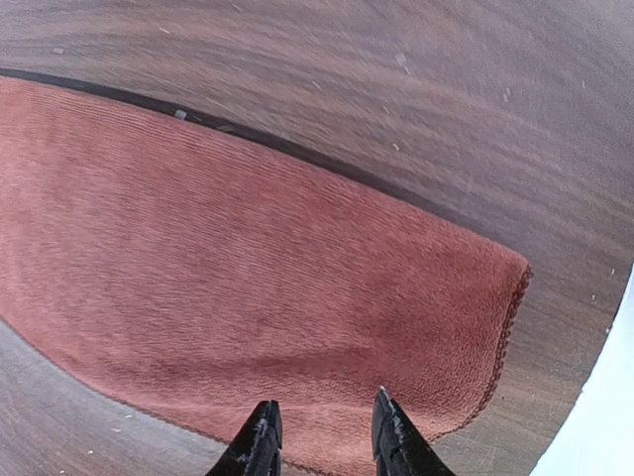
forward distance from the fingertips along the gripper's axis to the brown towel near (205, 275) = 5.9 cm.
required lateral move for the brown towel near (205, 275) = Left.
